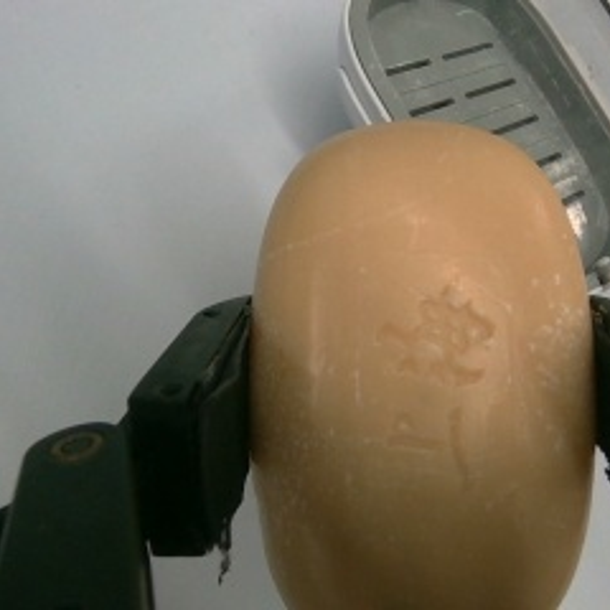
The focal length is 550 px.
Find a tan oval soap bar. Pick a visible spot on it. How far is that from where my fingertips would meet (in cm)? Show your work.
Where the fingertips would meet: pixel (416, 336), depth: about 11.2 cm
Tan oval soap bar: pixel (423, 362), depth: about 7.6 cm
Forward = object depth - fingertip depth = 7.6 - 11.2 = -3.6 cm
Right of the fingertips: about -0.2 cm
Down from the fingertips: about 0.1 cm
Total distance = sqrt(forward^2 + right^2 + down^2) = sqrt((-3.6)^2 + (-0.2)^2 + 0.1^2) = 3.6 cm
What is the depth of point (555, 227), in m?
0.09
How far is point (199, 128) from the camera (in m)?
0.21
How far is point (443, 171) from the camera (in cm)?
8.5
